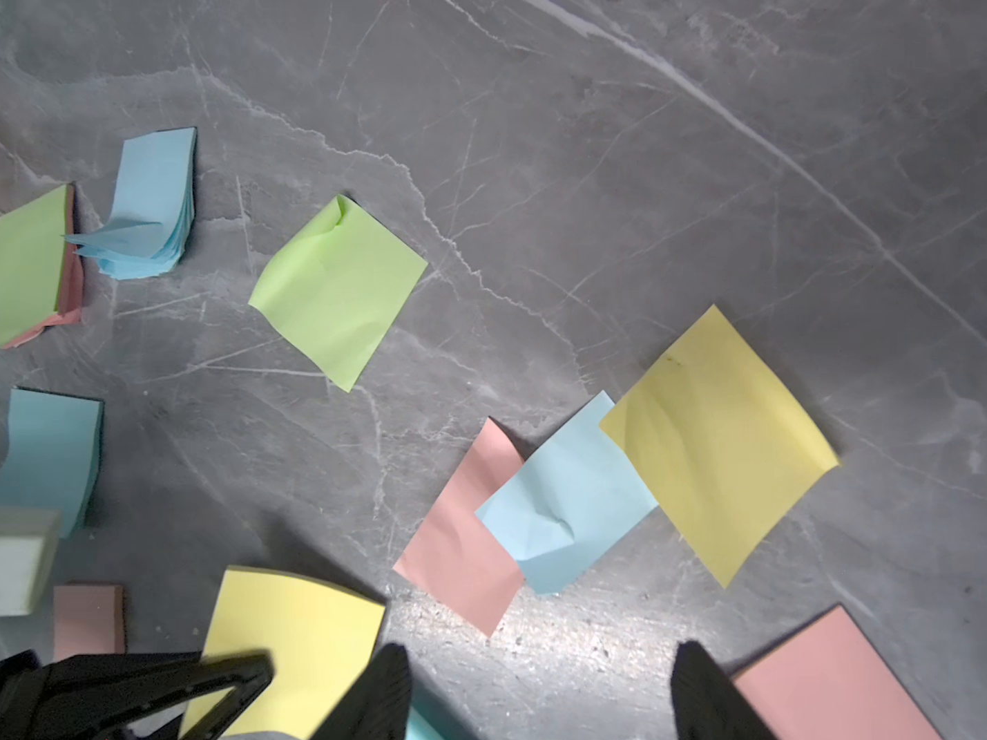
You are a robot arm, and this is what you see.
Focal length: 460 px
If a robot asked for the leftmost of the blue page @ <572, 502> and the pink page @ <821, 689> picked the blue page @ <572, 502>, did it make a mistake?
=> No.
From the camera's view, which side of the green page @ <333, 289> should you push, left or right, to slide it away from the blue page @ <572, 502>?
=> Right.
Which side of the pink page @ <821, 689> is the midpoint between the pink page @ <821, 689> and the green page @ <333, 289>, right or left?
=> Left.
